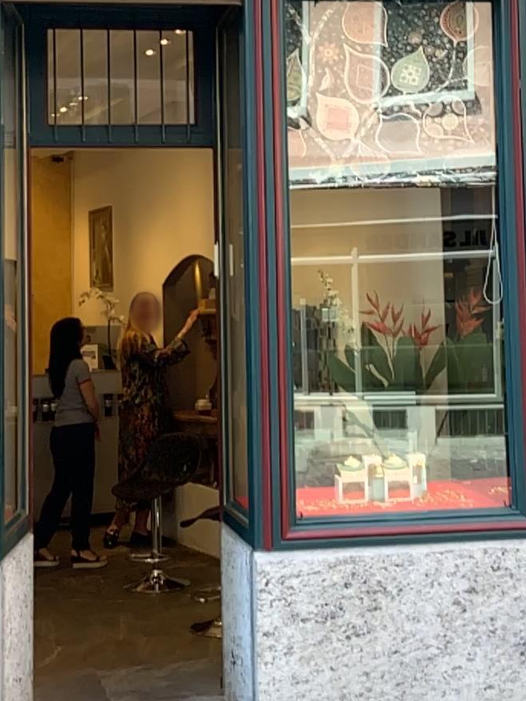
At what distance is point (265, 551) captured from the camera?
475 centimetres

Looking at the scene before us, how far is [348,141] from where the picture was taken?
191 inches

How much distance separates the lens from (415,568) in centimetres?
471

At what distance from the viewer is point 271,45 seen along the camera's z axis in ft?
15.4

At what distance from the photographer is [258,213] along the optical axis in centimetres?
468

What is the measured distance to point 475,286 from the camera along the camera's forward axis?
16.3ft

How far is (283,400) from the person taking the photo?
4.74 m
